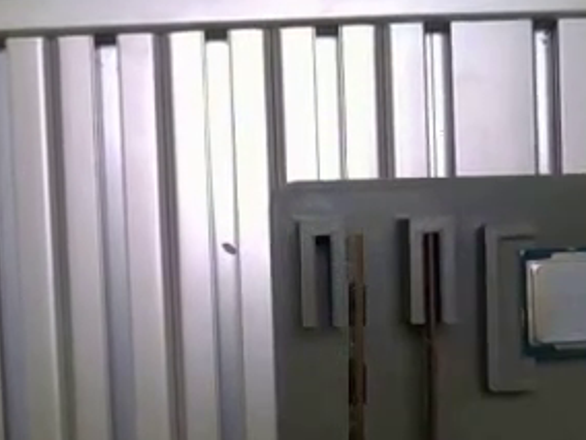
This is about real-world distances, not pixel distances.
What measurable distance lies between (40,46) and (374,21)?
0.12m

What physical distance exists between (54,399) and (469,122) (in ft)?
0.59

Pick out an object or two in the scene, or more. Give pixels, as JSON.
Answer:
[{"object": "ram", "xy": [355, 383]}]

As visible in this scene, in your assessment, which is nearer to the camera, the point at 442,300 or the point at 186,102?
the point at 442,300

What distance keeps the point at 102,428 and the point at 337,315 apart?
9.5 cm

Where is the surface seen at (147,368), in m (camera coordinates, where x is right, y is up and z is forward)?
(-0.053, -0.054, 0.293)

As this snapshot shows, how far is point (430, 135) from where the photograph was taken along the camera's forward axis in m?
0.30

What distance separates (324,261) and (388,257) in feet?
0.07

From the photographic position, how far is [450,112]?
299 millimetres

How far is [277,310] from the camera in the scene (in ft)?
0.96

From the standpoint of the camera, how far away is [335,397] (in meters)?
0.29

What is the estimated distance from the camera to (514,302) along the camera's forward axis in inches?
11.08

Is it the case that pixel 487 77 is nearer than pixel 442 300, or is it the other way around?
pixel 442 300

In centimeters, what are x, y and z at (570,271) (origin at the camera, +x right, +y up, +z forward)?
(9.5, -1.8, 27.9)

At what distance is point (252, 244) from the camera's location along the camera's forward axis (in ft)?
0.97

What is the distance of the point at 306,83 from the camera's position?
29.9cm

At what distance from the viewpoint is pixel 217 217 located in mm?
296
